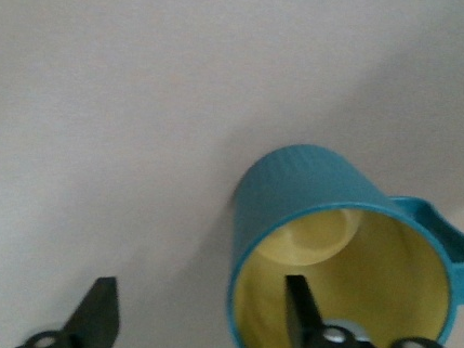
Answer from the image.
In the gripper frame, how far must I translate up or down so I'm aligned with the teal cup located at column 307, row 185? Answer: 41 mm up
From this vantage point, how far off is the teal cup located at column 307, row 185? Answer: 164 mm
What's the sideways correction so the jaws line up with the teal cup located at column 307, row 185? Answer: 41 mm to the right
